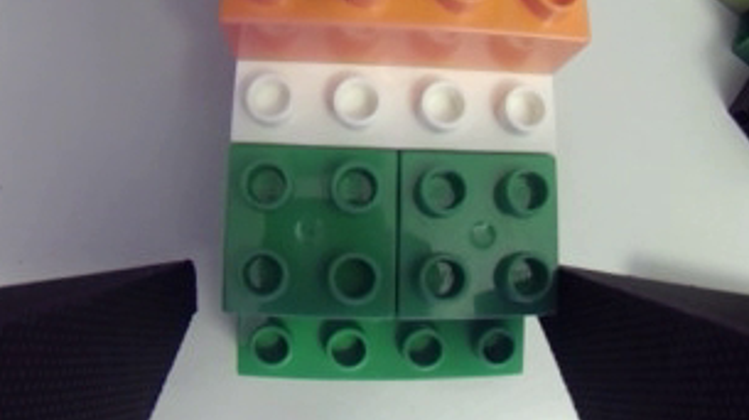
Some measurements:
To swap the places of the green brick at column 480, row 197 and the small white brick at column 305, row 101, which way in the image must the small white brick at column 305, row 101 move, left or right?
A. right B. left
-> A
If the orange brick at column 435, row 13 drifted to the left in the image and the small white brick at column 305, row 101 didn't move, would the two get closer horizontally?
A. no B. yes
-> B
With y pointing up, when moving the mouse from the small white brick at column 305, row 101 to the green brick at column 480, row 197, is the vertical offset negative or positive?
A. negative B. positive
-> A
